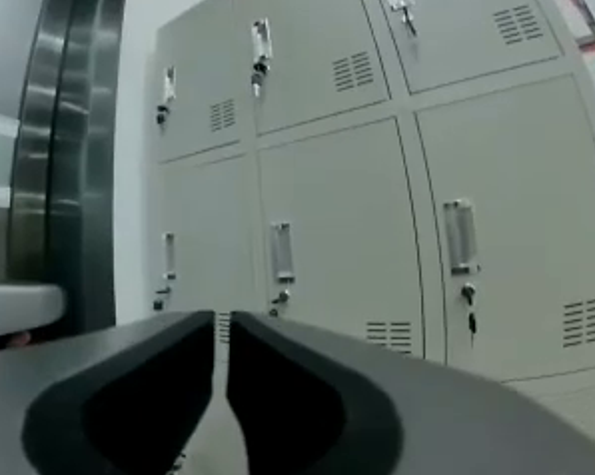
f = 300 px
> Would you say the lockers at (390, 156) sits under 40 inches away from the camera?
Yes
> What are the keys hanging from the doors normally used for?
They are used to lock and unlock the doors.
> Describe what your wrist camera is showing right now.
A bank of pale grey lockers fills most of the view, with handles, vent slots and keys hanging from some of the locks. Shiny metal framing runs up the left side beside a strip of white wall. Dark gripper fingers and a blurry grey surface take up the bottom of the picture.
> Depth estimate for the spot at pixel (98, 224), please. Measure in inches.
21.9 inches
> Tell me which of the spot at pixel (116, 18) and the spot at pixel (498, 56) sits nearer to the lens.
The spot at pixel (498, 56)
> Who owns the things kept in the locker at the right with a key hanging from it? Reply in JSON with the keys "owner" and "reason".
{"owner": null, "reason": "I can't tell from the photo who owns what is kept in that locker."}
